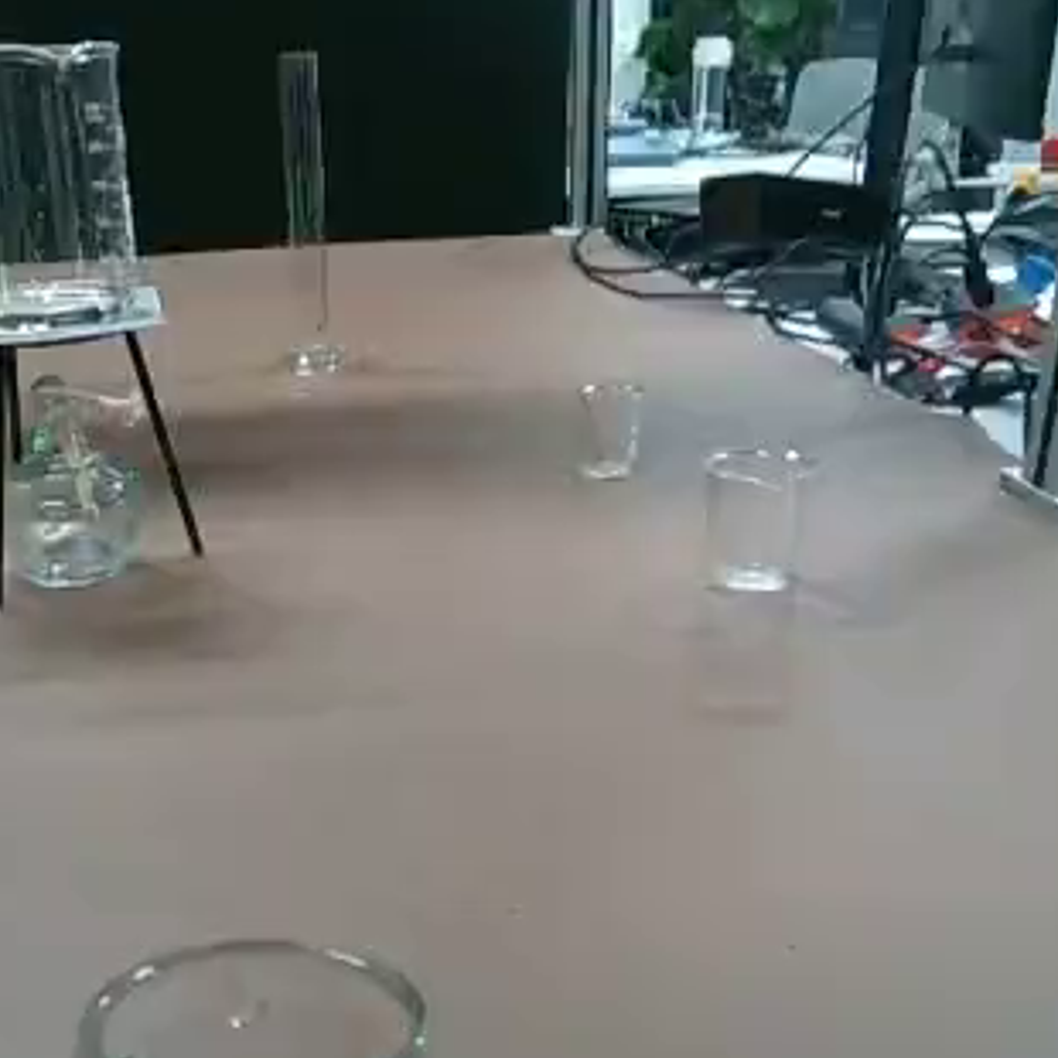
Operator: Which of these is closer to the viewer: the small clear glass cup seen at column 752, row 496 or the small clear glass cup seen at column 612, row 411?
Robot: The small clear glass cup seen at column 752, row 496 is in front.
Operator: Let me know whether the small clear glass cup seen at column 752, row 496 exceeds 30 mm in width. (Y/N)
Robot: Y
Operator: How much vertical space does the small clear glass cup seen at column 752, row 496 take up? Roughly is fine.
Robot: I'd say 54 mm.
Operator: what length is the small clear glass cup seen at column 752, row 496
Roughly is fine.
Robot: My estimate is 68 mm.
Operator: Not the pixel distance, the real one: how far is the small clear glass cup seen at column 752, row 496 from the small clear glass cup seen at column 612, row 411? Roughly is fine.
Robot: 216 mm or so.
